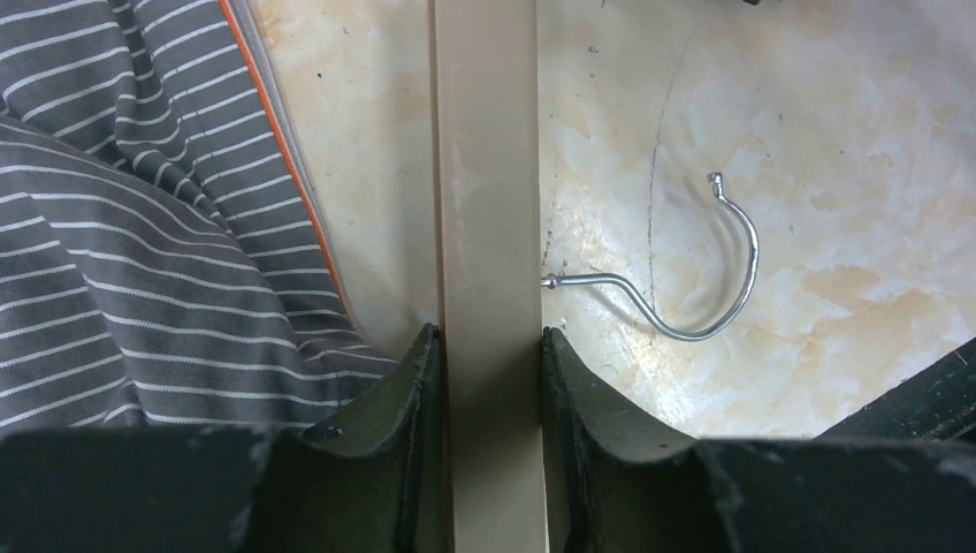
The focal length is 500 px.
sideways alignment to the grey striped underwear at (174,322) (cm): left: 8.6
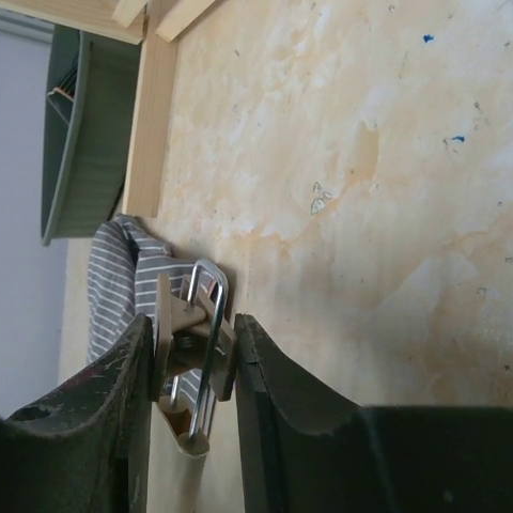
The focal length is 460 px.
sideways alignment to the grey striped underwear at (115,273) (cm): left: 6.7
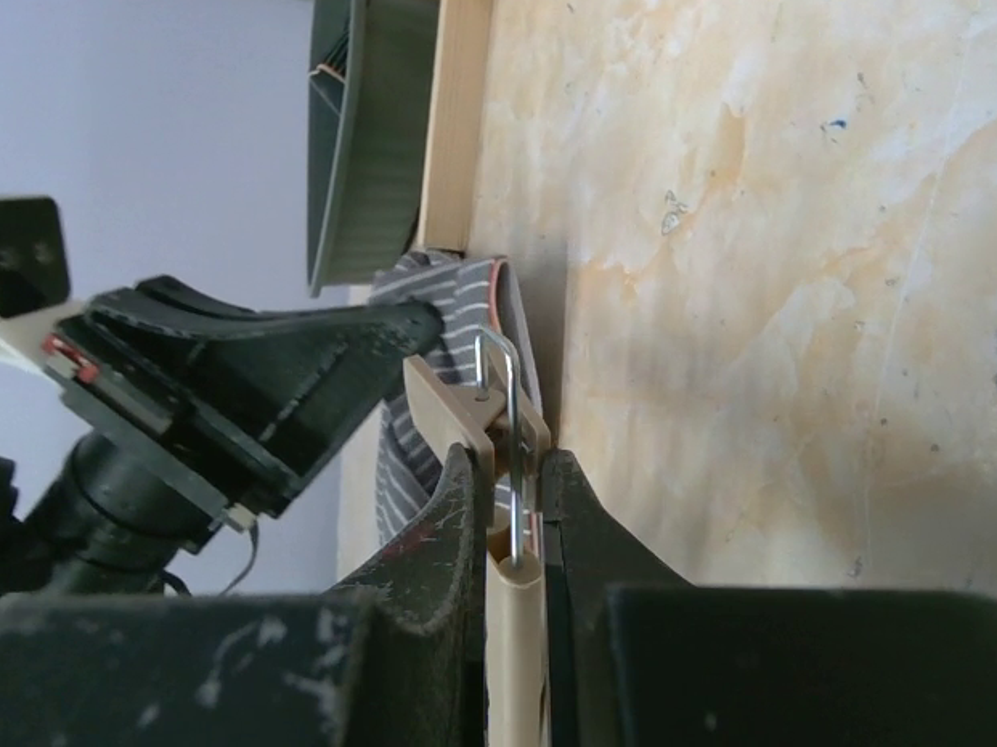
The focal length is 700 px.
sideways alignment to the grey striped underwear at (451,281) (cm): left: 3.4
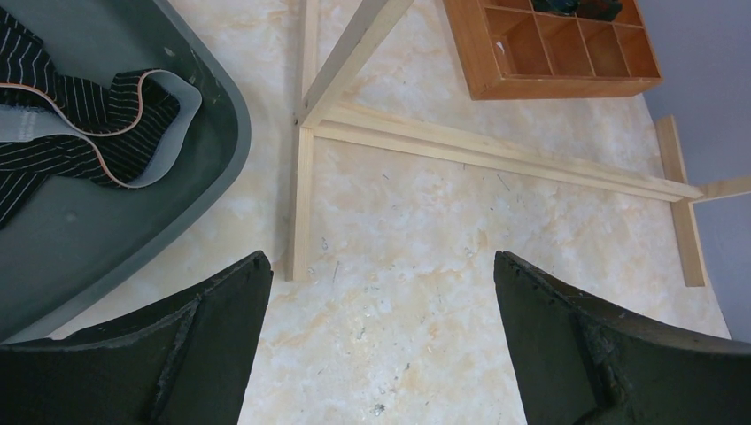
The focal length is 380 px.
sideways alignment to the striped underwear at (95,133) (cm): left: 17.6
